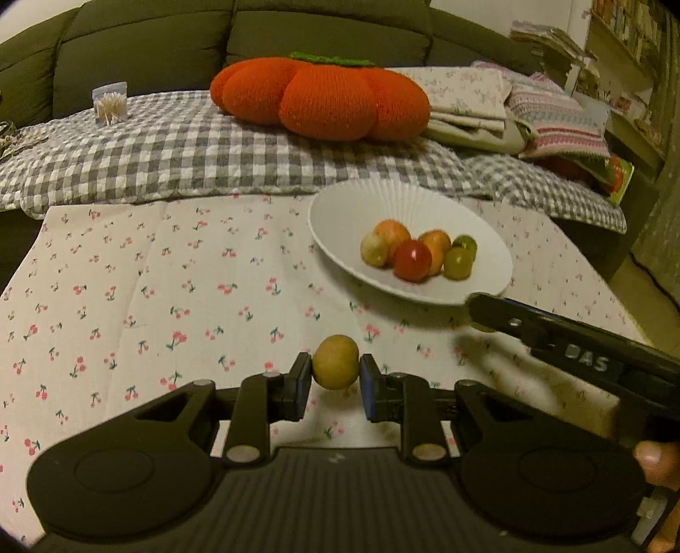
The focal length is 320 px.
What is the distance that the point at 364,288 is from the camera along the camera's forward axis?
285 mm

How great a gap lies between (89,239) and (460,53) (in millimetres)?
1092

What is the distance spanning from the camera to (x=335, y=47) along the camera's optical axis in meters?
0.688

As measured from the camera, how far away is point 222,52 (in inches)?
26.08

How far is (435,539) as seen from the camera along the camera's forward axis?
0.121 ft

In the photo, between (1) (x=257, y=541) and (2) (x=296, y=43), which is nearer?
(1) (x=257, y=541)

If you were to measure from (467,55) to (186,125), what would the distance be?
0.918 meters

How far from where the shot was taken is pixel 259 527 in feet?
0.131

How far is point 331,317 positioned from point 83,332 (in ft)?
0.690

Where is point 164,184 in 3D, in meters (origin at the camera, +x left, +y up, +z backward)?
(0.210, 0.125, -0.333)

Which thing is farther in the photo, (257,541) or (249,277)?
(249,277)

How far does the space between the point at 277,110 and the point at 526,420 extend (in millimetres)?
413

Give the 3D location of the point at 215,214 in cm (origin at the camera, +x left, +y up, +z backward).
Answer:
(14.0, 8.4, -34.4)

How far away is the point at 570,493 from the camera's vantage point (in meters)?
0.038

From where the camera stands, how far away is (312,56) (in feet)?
1.319

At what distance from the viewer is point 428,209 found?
367 mm

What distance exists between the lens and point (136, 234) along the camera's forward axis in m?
0.296

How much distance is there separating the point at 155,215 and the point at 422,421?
363mm

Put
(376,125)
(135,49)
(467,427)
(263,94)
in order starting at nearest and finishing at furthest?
1. (467,427)
2. (263,94)
3. (376,125)
4. (135,49)

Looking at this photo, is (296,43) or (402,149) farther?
(296,43)

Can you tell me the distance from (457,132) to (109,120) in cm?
68.0

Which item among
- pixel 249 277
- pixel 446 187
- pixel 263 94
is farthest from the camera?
pixel 446 187

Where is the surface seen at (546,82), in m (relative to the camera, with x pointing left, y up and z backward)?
(-0.622, 0.602, -0.633)
